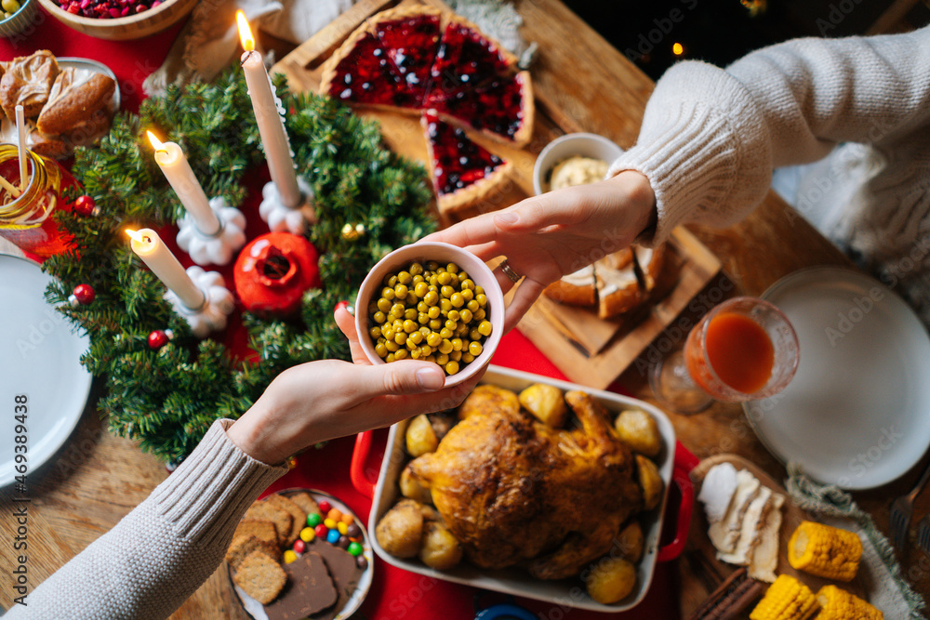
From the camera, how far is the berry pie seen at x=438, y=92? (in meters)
About 0.759 meters.

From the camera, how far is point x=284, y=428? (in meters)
About 0.491 meters.

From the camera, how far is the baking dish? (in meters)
About 0.613 meters.

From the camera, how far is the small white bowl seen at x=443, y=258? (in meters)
About 0.491 meters.

